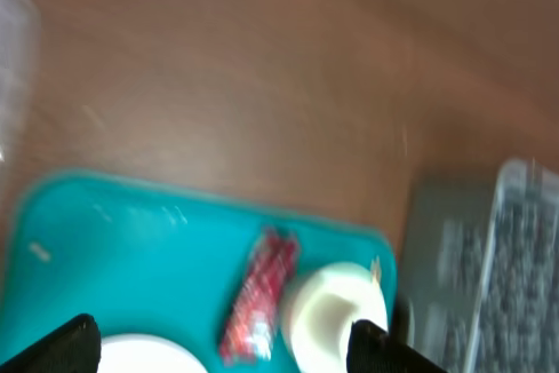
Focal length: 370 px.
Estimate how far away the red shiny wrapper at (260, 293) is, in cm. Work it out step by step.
True size ≈ 13.9 cm
Edge pixels: (242, 361), (278, 232)
Size in the image = √((278 - 242)² + (361 - 232)²) = 134 px
Depth = focal length · true size / size in the image = 370 · 13.9 / 134 = 38.4 cm
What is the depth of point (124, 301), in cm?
34.2
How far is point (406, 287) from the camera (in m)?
0.444
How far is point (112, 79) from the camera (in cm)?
33.3
